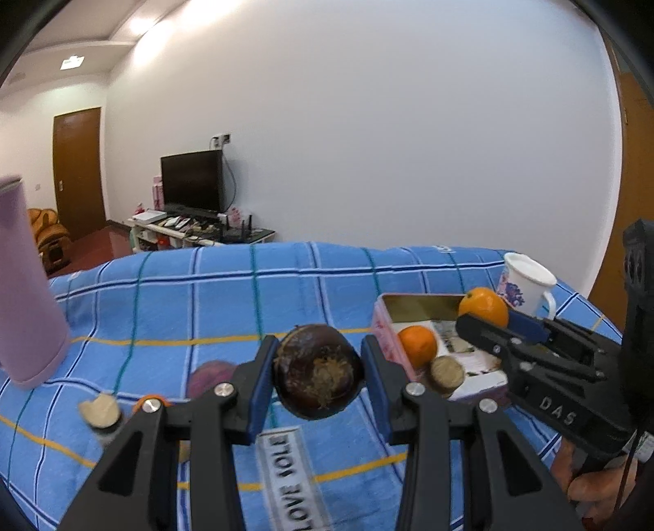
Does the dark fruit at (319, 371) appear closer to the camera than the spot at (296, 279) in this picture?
Yep
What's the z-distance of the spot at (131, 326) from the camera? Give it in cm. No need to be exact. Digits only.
23
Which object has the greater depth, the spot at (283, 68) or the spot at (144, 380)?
spot at (283, 68)
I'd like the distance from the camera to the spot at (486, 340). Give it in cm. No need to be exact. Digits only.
12
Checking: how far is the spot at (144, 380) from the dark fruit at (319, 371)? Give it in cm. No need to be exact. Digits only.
20
